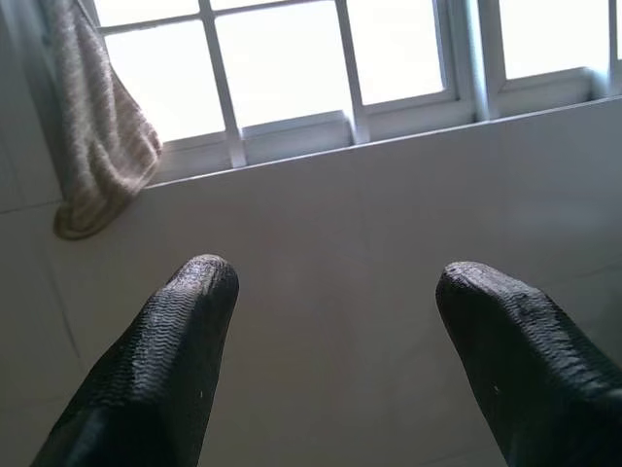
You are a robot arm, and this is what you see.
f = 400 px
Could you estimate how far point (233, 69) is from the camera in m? 0.529 meters
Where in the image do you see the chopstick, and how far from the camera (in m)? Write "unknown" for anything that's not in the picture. unknown
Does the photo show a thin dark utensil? no
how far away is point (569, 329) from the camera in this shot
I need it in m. 0.066 meters
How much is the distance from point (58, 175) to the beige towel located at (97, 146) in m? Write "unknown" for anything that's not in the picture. 0.055 meters
